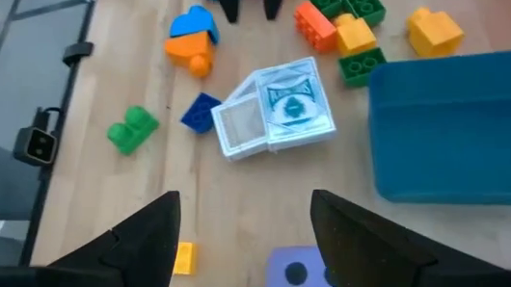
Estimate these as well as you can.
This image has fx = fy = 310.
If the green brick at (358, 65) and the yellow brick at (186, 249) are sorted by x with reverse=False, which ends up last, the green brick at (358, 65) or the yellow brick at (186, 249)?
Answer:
the green brick
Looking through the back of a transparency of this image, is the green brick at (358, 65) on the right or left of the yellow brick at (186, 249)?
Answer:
left
